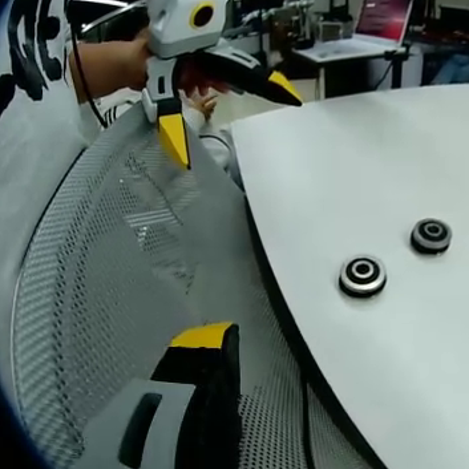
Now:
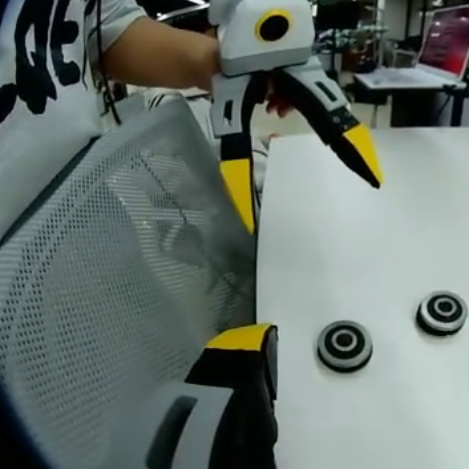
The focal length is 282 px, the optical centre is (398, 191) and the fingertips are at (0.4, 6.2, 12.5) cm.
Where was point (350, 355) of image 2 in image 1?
[370, 280]
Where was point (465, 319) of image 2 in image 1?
[451, 238]
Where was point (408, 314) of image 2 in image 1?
[404, 239]
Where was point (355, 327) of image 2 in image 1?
[368, 258]
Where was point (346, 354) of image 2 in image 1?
[366, 280]
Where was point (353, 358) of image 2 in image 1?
[373, 282]
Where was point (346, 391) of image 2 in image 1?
[372, 312]
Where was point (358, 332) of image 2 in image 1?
[372, 261]
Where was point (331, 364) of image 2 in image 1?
[355, 292]
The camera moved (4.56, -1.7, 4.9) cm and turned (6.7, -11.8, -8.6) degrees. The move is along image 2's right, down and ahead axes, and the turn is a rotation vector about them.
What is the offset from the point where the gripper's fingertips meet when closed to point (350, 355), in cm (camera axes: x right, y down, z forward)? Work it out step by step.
Same point in image 1: (370, 280)
Lens distortion: too large to triangulate
Depth by eye ≈ 18.1 cm
Right of the camera ≈ -3.6 cm
Down from the camera ≈ 12.1 cm
Offset = (right, down, depth) − fingertips = (-3.6, 12.1, 18.1) − (0.4, 6.2, 12.5) = (-4.0, 5.9, 5.6) cm
Is that point where the fingertips would close? no
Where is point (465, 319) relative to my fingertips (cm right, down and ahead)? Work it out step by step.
Same point in image 1: (451, 238)
Lens distortion: too large to triangulate
Depth by eye ≈ 21.9 cm
Right of the camera ≈ 5.8 cm
Down from the camera ≈ 10.9 cm
Offset = (right, down, depth) − fingertips = (5.8, 10.9, 21.9) − (0.4, 6.2, 12.5) = (5.4, 4.7, 9.4) cm
Is that point where the fingertips would close? no
